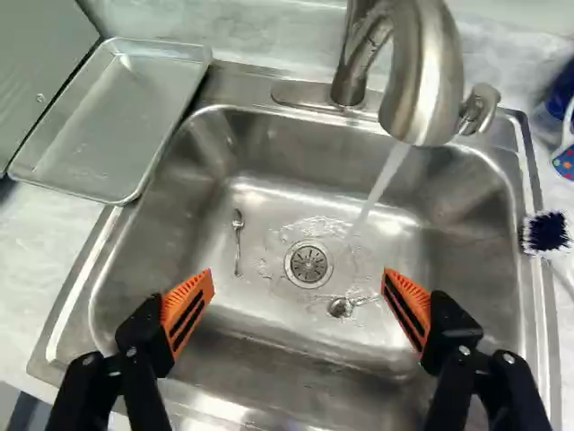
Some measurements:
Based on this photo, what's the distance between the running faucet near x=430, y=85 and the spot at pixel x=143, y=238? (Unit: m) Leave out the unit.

0.387

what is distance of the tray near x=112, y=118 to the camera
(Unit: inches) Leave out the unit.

14.3

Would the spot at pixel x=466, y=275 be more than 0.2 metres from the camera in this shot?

yes

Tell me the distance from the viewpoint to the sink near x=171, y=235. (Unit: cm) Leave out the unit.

37.6

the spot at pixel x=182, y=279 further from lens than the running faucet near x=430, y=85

yes

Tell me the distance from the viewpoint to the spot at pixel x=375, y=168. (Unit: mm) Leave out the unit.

412

